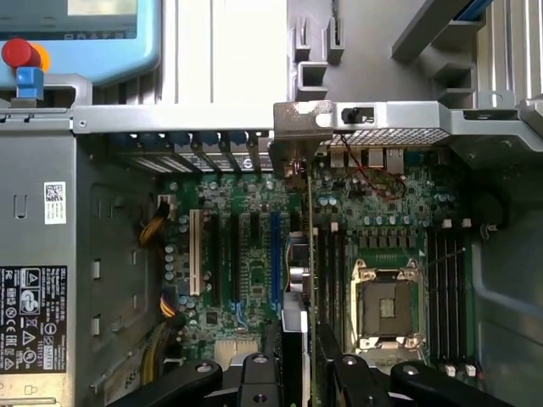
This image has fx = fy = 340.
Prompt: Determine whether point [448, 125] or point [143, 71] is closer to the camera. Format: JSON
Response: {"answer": "point [448, 125]"}

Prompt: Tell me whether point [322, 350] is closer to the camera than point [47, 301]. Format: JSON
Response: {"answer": true}

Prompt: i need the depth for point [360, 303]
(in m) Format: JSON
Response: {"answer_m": 0.345}

